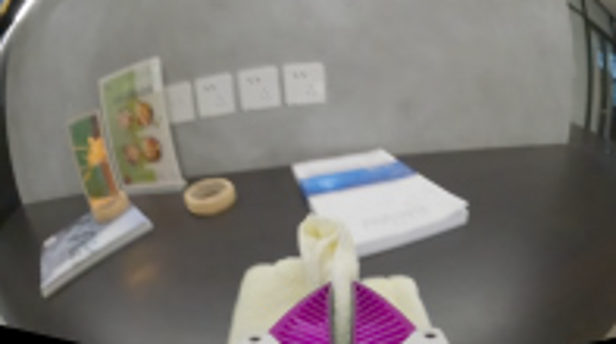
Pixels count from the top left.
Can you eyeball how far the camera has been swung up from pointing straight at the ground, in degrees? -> 68°
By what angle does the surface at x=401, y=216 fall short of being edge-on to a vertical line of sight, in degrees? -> 89°
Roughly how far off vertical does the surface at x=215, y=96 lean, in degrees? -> 2°
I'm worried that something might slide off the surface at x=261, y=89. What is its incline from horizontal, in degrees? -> 88°
